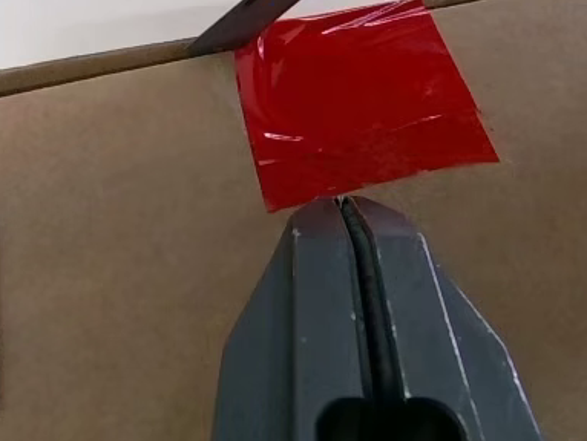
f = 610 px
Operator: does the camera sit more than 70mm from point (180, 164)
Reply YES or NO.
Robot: YES
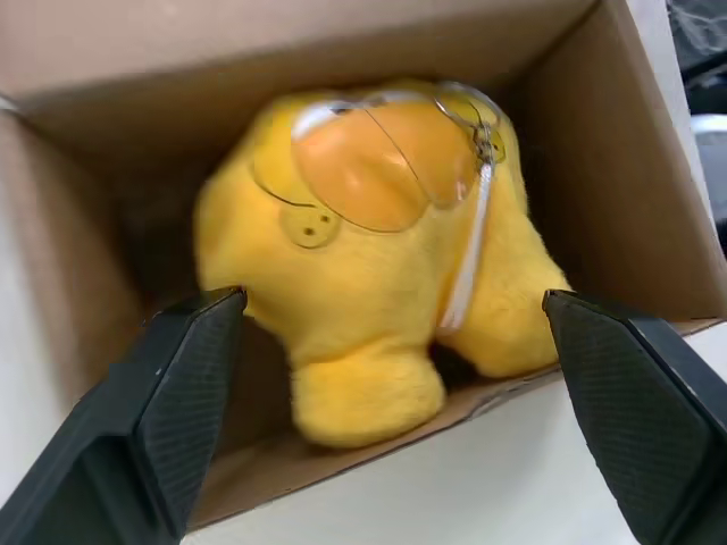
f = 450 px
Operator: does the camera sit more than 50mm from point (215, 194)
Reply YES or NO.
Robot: YES
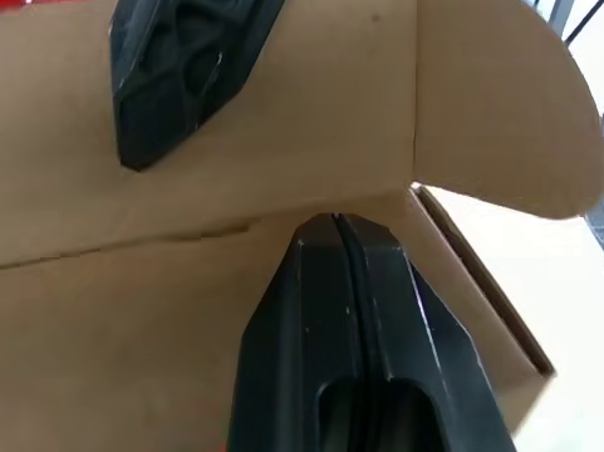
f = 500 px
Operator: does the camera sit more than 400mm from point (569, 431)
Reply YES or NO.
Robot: NO
